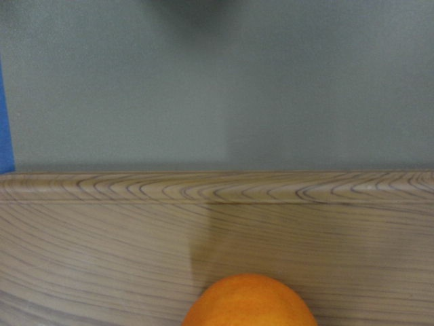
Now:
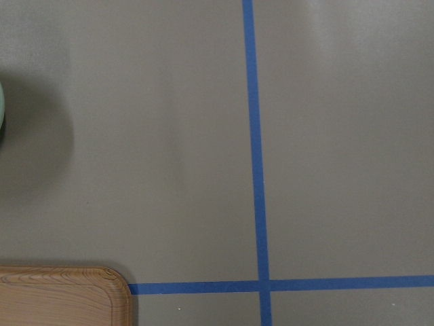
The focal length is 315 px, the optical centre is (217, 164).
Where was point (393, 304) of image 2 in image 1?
out of view
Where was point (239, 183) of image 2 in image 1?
out of view
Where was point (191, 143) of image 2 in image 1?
out of view
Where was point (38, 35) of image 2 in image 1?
out of view
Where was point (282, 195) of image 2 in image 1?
out of view
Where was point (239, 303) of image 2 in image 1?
out of view
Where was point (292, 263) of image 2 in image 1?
out of view
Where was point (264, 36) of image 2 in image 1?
out of view
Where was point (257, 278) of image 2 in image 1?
out of view
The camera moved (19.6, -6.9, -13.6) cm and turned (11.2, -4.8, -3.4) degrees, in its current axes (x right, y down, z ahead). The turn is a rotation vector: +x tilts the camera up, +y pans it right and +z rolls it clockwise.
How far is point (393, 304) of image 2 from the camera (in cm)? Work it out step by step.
In image 1: out of view, so can't triangulate
Estimated depth ≈ 25.9 cm
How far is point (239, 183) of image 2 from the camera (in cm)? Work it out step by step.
In image 1: out of view, so can't triangulate
Estimated depth ≈ 28.7 cm
